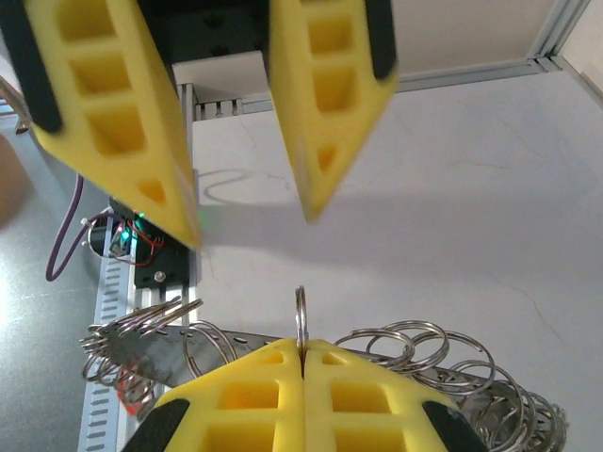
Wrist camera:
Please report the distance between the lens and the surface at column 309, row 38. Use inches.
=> 3.3 in.
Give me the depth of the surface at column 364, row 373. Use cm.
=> 7.3 cm.
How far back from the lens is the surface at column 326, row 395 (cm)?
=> 6.6 cm.
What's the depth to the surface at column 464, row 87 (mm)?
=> 677 mm.
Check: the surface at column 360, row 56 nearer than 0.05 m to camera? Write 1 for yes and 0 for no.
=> 0
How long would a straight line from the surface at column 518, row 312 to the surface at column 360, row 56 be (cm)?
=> 46.6 cm.
